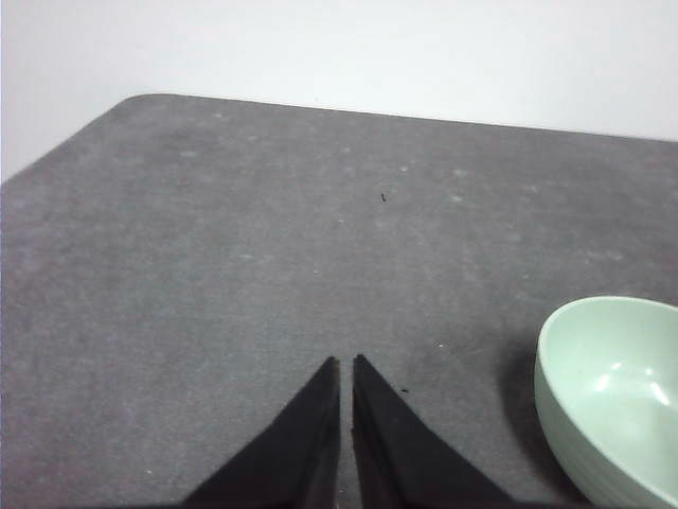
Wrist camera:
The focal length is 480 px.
[request] Does the green bowl at (616, 391) lie farther from the camera than the spot at (451, 39)? Answer in JSON.
[reply] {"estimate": false}
